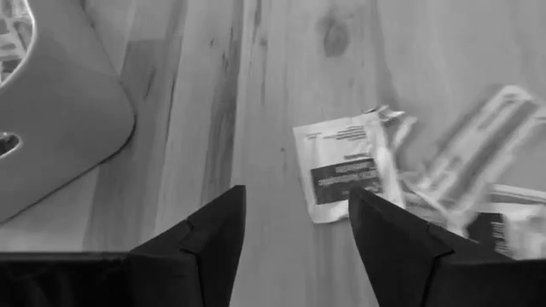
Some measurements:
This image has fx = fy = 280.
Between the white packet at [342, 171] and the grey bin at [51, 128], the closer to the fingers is the white packet.
